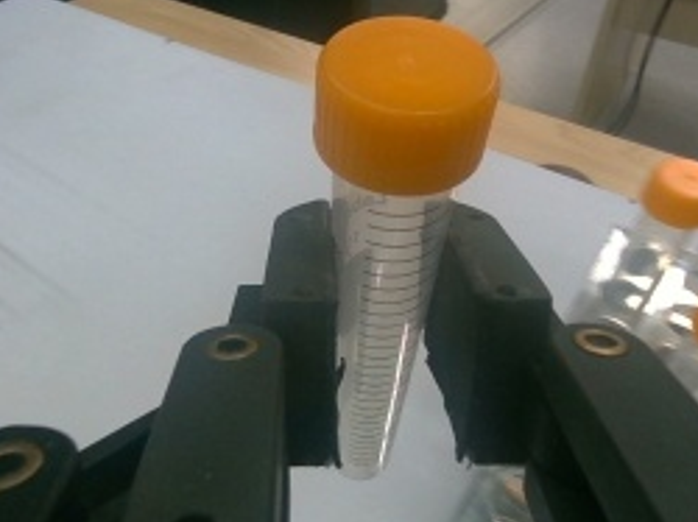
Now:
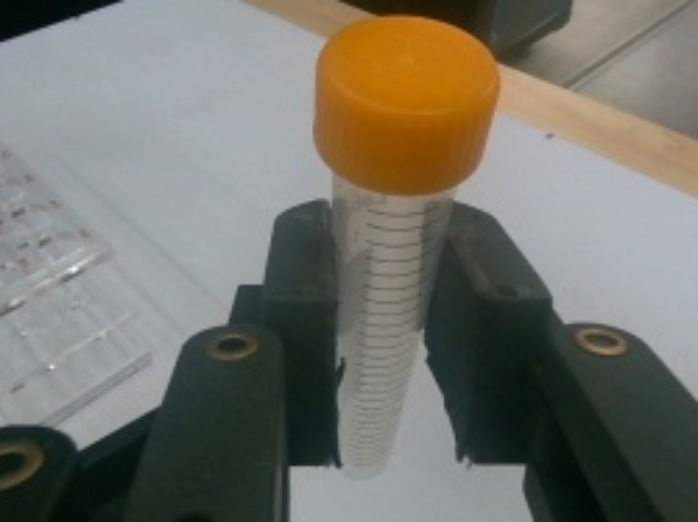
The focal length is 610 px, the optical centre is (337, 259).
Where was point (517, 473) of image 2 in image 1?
hidden
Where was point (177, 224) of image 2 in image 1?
[6, 213]
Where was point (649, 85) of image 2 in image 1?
[525, 67]
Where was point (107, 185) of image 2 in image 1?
out of view
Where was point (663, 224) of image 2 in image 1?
hidden
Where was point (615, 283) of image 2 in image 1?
hidden
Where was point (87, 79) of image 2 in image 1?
out of view
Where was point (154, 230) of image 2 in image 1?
out of view
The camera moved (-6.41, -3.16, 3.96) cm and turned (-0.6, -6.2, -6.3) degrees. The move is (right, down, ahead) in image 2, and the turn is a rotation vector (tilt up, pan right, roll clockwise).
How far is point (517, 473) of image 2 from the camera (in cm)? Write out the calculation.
Same point in image 1: hidden, so can't triangulate
Estimated depth ≈ 24.0 cm
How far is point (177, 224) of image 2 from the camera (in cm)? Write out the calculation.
Same point in image 1: (6, 213)
Lens distortion: small
Without the rotation = (6, 213) rotated by (0.6, 6.2, 6.3) degrees = (93, 178)
Disparity in x = 93 − 177 = -84 px
Pixels from centre = 93 − 337 = -244 px
Depth = (focal length × move right − pixels from centre × move ahead) ÷ disparity = (610 × (-6.41) − (-244) × 3.96) ÷ (-84) = (-3910.1 − (-966.24)) ÷ (-84) = -2943.86 ÷ (-84) = 35.0 cm
